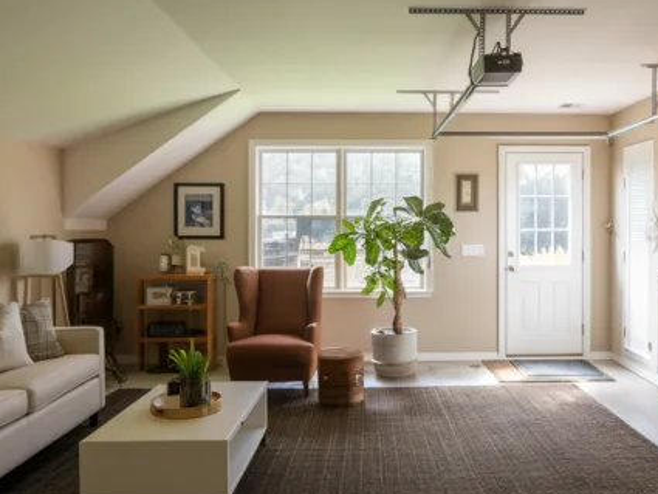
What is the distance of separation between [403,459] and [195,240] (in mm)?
3717

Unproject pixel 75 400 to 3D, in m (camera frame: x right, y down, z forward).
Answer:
(-1.56, 0.96, 4.09)

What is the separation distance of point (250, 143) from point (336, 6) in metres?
3.24

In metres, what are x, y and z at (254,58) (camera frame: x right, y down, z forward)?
(-0.51, -1.32, 4.63)

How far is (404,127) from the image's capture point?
662 centimetres

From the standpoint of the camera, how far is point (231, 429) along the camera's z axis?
3022 millimetres

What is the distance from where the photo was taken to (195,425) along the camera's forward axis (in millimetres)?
3123

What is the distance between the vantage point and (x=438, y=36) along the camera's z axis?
4.04 metres

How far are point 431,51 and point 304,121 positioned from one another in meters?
2.48

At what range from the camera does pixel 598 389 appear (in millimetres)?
5203

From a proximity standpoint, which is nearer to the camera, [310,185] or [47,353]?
[47,353]

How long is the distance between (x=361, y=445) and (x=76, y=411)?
1.79m

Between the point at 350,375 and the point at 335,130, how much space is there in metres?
2.82

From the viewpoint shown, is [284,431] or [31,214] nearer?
[284,431]

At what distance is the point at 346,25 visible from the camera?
3.87m

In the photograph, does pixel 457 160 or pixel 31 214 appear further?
pixel 457 160

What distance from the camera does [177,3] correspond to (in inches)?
141

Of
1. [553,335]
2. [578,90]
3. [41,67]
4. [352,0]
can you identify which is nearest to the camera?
[352,0]

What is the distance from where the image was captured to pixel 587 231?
6437 millimetres

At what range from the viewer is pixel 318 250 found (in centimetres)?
668

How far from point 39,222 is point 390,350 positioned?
3.22 metres

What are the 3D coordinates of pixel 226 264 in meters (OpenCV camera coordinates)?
(-1.02, 0.18, 6.62)

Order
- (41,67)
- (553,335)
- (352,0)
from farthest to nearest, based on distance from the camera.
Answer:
(553,335)
(41,67)
(352,0)
